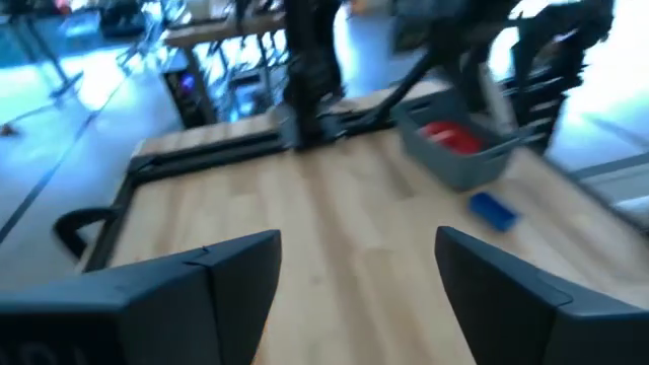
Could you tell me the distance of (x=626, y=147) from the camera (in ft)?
6.194

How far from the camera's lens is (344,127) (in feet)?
2.259

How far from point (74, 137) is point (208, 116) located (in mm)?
1544

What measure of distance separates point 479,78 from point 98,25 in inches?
165.67

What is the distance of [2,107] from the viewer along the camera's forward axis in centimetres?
331.1

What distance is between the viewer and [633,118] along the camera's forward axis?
6.898 ft

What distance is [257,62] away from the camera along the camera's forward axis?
2.929 m

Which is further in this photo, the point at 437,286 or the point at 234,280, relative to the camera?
the point at 437,286

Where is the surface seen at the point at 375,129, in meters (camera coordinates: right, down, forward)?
(0.102, -0.119, 0.697)

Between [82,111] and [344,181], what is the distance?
3539mm

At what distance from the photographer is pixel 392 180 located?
567mm

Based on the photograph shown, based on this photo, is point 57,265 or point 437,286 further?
point 57,265

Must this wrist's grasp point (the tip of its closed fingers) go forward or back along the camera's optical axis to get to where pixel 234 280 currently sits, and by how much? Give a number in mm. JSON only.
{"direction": "back", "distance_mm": 38}

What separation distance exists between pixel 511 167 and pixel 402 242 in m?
0.259

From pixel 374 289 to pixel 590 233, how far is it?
303mm

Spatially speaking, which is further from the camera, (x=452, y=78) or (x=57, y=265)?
(x=57, y=265)

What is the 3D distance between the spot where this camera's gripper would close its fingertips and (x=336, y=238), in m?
0.375

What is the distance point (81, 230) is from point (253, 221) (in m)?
0.291

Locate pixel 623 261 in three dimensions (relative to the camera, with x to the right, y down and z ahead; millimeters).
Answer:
(364, 93, 400)

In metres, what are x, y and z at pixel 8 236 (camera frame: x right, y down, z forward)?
(-1.801, 0.290, 1.836)

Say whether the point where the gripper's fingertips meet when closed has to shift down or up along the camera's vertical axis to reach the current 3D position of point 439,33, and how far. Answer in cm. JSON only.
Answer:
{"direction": "up", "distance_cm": 16.1}

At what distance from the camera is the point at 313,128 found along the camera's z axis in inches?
26.11

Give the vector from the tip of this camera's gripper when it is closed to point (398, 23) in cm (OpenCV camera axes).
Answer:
(5.5, -16.8, 19.2)

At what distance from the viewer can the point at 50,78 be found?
3.701m

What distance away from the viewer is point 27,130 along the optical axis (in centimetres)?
292.5

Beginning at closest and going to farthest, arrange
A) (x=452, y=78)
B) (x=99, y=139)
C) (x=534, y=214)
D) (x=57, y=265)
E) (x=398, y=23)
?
1. (x=398, y=23)
2. (x=452, y=78)
3. (x=534, y=214)
4. (x=57, y=265)
5. (x=99, y=139)

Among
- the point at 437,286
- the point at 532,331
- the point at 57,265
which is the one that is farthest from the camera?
the point at 57,265
